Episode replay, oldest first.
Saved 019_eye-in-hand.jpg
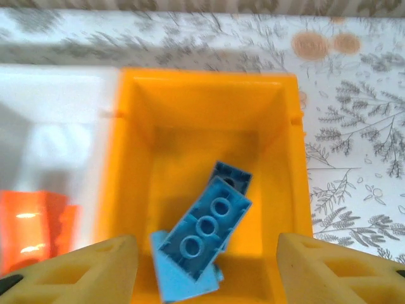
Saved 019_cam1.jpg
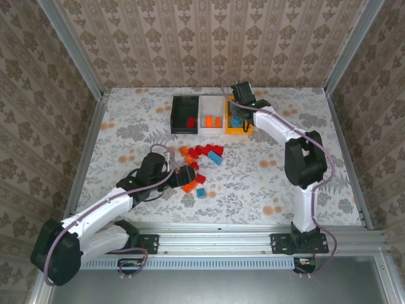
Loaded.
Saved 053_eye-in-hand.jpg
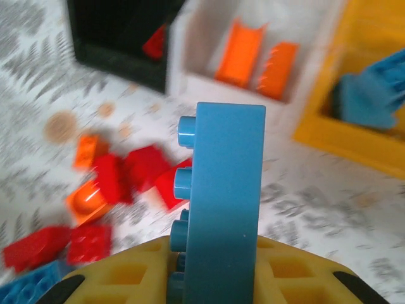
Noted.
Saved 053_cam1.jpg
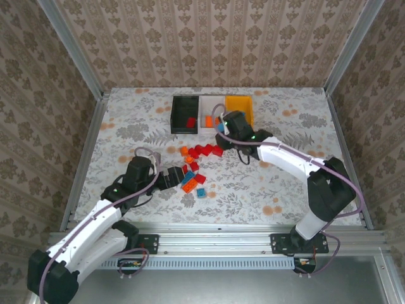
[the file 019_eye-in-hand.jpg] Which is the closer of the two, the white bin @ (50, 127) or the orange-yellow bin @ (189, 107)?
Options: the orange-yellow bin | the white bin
the orange-yellow bin
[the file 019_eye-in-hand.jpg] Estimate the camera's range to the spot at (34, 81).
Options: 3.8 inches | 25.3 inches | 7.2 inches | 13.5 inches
7.2 inches
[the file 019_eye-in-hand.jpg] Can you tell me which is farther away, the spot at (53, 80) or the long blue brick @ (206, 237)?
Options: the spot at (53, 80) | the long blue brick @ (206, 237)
the spot at (53, 80)
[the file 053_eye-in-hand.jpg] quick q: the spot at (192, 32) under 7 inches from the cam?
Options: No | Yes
No
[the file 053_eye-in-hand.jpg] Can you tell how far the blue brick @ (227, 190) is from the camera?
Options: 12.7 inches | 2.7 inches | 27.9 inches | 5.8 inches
2.7 inches
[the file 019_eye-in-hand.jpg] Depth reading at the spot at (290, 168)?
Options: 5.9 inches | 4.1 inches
5.9 inches
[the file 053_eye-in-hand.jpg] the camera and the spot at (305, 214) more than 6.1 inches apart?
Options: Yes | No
Yes
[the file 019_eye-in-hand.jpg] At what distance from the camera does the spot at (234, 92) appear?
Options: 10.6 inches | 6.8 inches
6.8 inches
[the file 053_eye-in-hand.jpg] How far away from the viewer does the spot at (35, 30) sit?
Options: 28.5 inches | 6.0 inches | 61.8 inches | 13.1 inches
13.1 inches
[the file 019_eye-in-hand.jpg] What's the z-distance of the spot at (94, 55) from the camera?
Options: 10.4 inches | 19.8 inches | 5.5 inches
10.4 inches
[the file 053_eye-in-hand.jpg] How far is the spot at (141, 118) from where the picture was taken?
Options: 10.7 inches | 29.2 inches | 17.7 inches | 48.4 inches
10.7 inches
